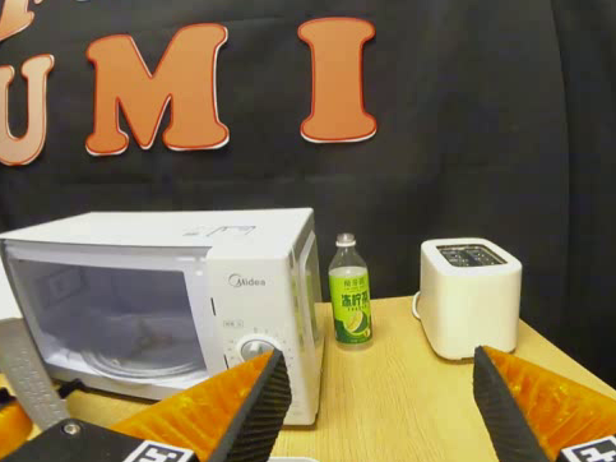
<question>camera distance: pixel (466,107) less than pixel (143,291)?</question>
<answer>no</answer>
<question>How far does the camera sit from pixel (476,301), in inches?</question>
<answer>Somewhere near 19.8 inches.</answer>
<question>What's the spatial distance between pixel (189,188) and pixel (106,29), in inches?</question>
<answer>Looks like 20.2 inches.</answer>
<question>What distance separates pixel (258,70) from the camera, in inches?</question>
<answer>I'd say 33.4 inches.</answer>
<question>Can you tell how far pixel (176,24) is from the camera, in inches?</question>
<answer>Estimated at 33.0 inches.</answer>
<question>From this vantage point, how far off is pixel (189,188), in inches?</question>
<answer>Pixel (189,188) sits about 35.5 inches away.</answer>
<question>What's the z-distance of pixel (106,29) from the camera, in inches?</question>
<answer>Maybe 32.5 inches.</answer>
